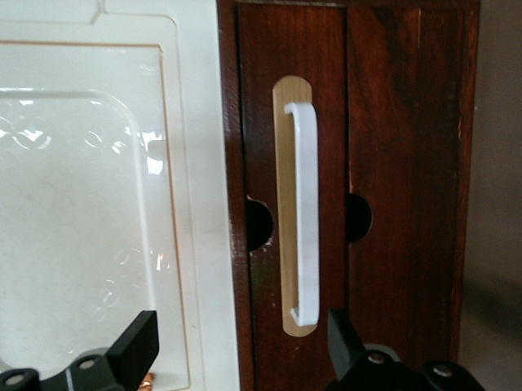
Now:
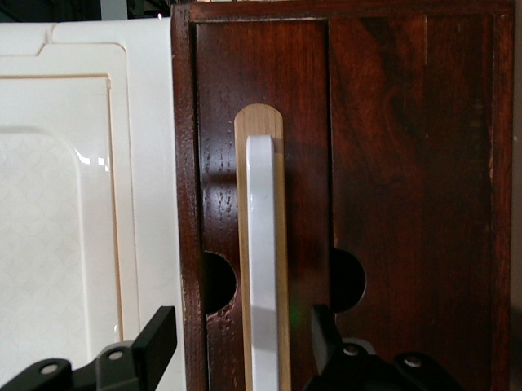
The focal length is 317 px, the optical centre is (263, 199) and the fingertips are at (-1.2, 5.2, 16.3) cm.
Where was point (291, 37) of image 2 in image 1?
[318, 20]
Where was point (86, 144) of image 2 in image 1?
[142, 109]
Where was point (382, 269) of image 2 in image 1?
[383, 207]
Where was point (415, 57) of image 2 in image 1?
[411, 42]
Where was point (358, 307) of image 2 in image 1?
[366, 237]
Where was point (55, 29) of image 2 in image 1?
[107, 0]
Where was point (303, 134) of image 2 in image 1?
[326, 102]
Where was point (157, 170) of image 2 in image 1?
[207, 132]
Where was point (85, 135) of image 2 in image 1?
[140, 101]
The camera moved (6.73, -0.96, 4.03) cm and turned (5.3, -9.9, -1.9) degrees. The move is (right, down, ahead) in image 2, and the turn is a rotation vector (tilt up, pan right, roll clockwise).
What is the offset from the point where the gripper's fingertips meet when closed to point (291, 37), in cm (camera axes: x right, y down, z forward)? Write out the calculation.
Same point in image 1: (318, 20)
Lens distortion: small
With the camera's turn undone = (318, 20) rotated by (-5.3, 9.9, 1.9) degrees = (378, 52)
Shift in x = 378 - 291 = 87 px
Pixels from centre = 378 - 263 = 115 px
Depth = (focal length * move right - pixels from centre * move ahead) / shift = (317 * 6.73 - 115 * 4.03) / 87 = (2133.41 - 463.45) / 87 = 1669.96 / 87 = 19.2 cm
Right of the camera = (x - centre x) * depth / focal length = (291 - 263) * 19.2 / 317 = 1.7 cm
Down from the camera = (y - centre y) * depth / focal length = (37 - 199) * 19.2 / 317 = -9.8 cm
From the fingertips = (right, down, depth) - fingertips = (1.7, -9.8, 19.2) - (-1.2, 5.2, 16.3) = (2.9, -15.0, 2.9) cm
Is that point where the fingertips would close? no
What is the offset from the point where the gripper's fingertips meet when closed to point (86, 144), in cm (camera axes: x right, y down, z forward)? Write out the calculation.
Same point in image 1: (142, 109)
Lens distortion: small
With the camera's turn undone = (142, 109) rotated by (-5.3, 9.9, 1.9) degrees = (206, 141)
Shift in x = 206 - 86 = 120 px
Pixels from centre = 206 - 263 = -57 px
Depth = (focal length * move right - pixels from centre * move ahead) / shift = (317 * 6.73 - (-57) * 4.03) / 120 = (2133.41 - (-229.71)) / 120 = 2363.12 / 120 = 19.7 cm
Right of the camera = (x - centre x) * depth / focal length = (86 - 263) * 19.7 / 317 = -11.0 cm
Down from the camera = (y - centre y) * depth / focal length = (144 - 199) * 19.7 / 317 = -3.4 cm
From the fingertips = (right, down, depth) - fingertips = (-11.0, -3.4, 19.7) - (-1.2, 5.2, 16.3) = (-9.8, -8.6, 3.4) cm
Is that point where the fingertips would close? no
